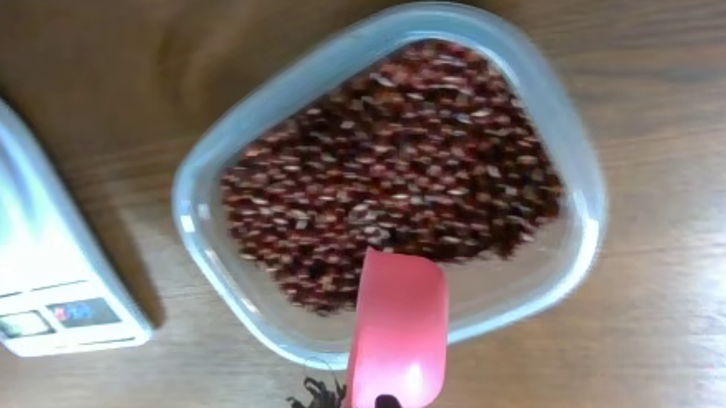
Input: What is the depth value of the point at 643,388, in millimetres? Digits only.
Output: 276
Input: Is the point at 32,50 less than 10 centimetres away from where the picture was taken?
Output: No
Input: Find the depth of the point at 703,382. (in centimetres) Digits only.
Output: 26.3
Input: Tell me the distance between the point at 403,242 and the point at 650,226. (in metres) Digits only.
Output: 0.111
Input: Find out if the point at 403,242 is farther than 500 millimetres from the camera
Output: No
